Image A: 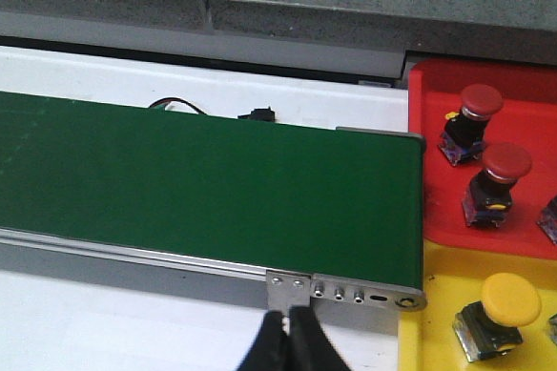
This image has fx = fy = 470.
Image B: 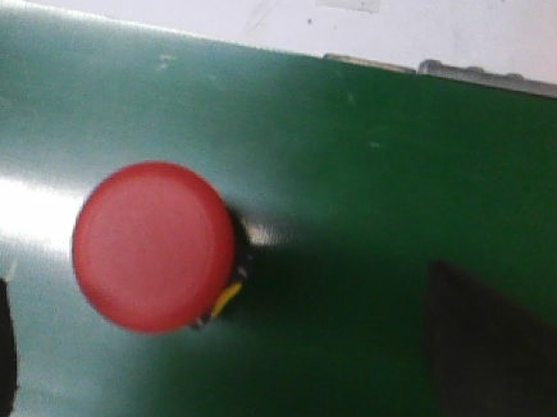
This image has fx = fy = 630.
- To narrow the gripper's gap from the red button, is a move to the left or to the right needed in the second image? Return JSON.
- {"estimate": "left"}
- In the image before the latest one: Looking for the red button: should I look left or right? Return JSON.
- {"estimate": "right"}
